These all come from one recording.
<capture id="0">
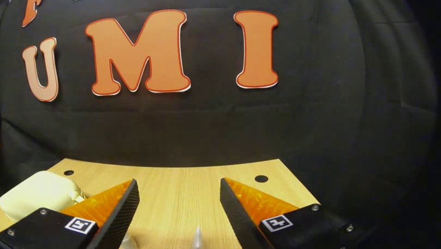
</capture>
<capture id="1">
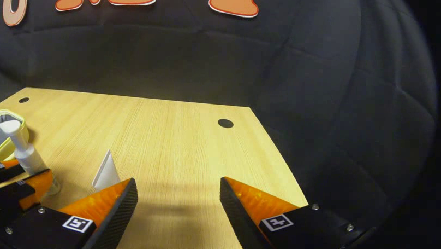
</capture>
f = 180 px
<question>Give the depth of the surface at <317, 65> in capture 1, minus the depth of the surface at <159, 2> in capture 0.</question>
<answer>5.8 in</answer>
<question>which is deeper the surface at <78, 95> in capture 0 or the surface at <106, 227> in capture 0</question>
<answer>The surface at <78, 95> in capture 0</answer>
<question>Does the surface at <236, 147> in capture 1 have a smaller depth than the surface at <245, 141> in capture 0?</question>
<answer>Yes</answer>
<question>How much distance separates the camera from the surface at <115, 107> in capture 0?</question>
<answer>20.9 in</answer>
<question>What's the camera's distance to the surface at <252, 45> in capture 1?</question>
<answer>20.6 in</answer>
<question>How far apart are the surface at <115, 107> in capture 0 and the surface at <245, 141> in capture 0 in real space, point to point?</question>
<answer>20.1 in</answer>
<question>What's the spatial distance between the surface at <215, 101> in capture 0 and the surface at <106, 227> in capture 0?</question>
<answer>21.4 in</answer>
